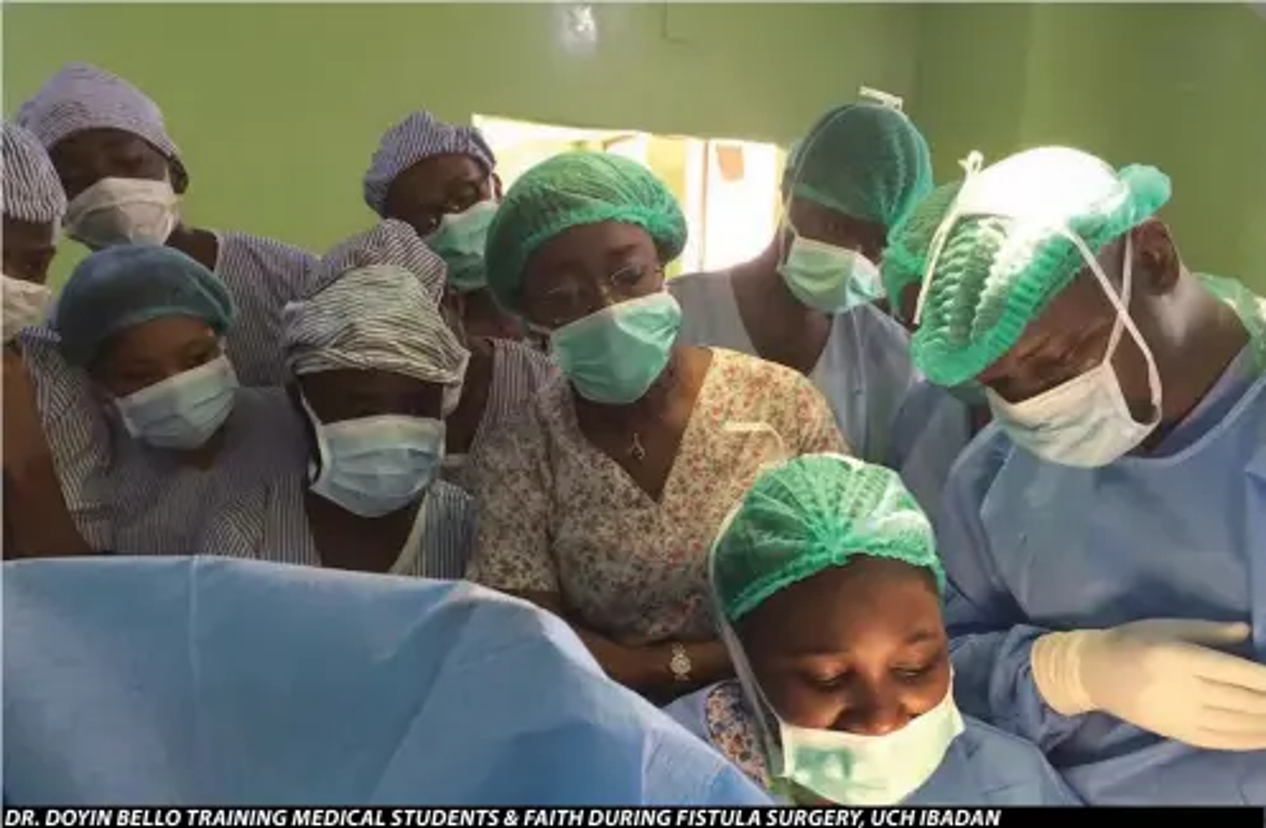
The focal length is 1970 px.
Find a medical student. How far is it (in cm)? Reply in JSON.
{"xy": [625, 429], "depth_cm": 207.5}
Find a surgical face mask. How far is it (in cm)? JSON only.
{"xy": [1086, 401], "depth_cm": 178.7}
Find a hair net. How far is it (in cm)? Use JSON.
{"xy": [1020, 250], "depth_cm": 174.4}
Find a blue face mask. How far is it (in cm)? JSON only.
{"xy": [375, 462], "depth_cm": 209.7}
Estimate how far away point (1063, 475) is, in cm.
190.7
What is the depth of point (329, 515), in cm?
215.8
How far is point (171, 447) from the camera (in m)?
2.211
